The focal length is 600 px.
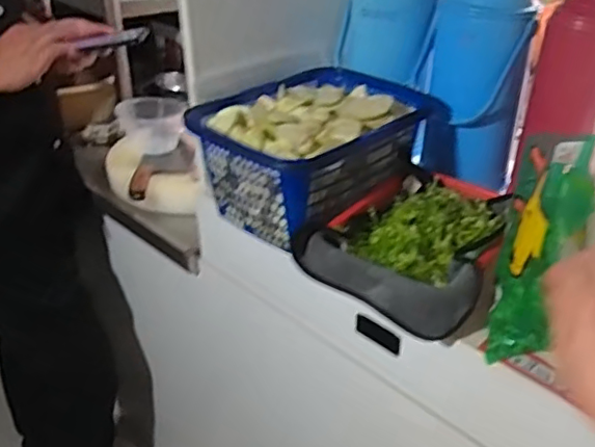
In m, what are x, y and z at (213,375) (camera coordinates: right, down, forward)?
(-0.226, 0.419, 1.655)

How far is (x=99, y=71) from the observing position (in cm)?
147.1

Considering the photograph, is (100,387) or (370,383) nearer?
(370,383)

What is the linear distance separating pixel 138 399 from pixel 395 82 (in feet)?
3.59

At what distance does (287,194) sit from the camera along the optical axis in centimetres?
77.5

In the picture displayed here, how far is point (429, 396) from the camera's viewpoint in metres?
1.35

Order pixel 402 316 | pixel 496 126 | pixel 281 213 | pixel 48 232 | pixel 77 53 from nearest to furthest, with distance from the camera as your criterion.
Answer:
pixel 402 316, pixel 281 213, pixel 496 126, pixel 77 53, pixel 48 232

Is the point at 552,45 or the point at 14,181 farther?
the point at 14,181

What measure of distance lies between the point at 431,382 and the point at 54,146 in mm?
938

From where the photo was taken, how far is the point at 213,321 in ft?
5.33

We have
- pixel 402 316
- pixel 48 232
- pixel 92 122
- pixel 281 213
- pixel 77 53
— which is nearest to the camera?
pixel 402 316

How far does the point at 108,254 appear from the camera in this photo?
4.728 ft

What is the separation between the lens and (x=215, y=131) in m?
0.85

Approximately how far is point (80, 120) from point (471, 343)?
113.1 cm

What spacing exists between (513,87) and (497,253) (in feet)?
1.07

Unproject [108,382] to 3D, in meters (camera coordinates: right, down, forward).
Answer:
(-0.480, 0.408, 1.577)

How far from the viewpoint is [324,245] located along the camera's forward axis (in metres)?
0.75

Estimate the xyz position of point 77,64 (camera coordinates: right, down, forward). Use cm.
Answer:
(-38.6, -28.0, 111.4)

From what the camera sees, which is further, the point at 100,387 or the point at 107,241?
the point at 100,387

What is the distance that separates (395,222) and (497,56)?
0.34 meters

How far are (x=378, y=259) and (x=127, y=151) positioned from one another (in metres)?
0.79

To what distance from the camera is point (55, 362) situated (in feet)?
5.15

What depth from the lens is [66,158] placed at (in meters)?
1.23
